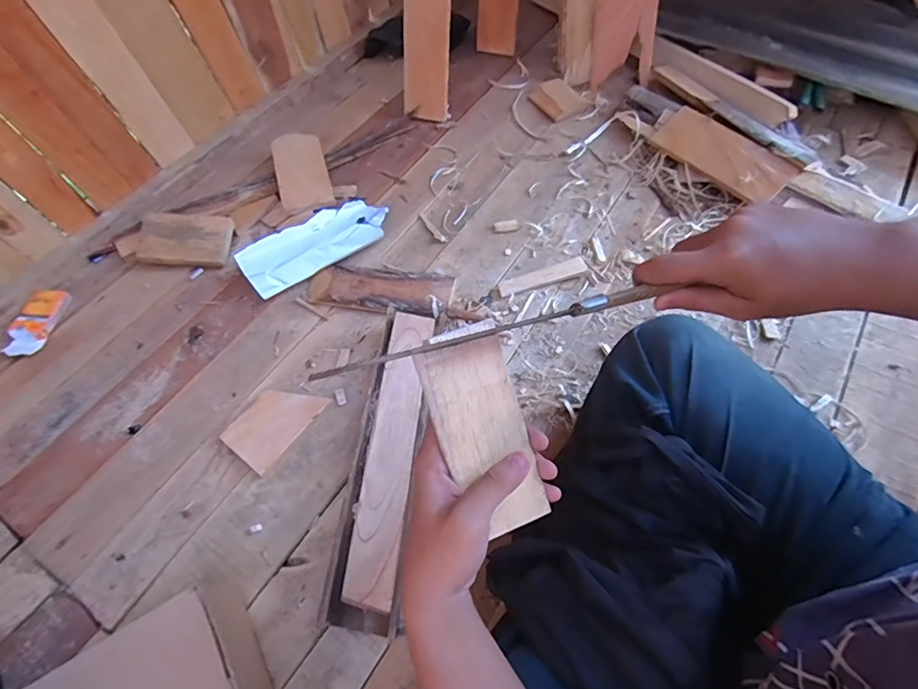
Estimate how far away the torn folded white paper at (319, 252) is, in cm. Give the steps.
Endpoints: (247, 279), (386, 206)
True span ≈ 28.0 cm
Span in pixels = √((386 − 247)² + (279 − 206)²) = 157 px
Focal length ≈ 490 px
Distance from the camera = focal length × true span ÷ span in pixels = 490 × 28.0 ÷ 157 = 87.4 cm
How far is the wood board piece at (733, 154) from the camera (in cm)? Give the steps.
Endpoints: (664, 123), (781, 190)
True span ≈ 23.8 cm
Span in pixels = √((781 − 664)² + (190 − 123)²) = 135 px
Distance from the camera = focal length × true span ÷ span in pixels = 490 × 23.8 ÷ 135 = 86.4 cm
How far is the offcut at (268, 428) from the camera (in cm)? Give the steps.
Endpoints: (328, 398), (258, 475)
True span ≈ 14.9 cm
Span in pixels = √((328 − 258)² + (475 − 398)²) = 104 px
Distance from the camera = focal length × true span ÷ span in pixels = 490 × 14.9 ÷ 104 = 70.2 cm
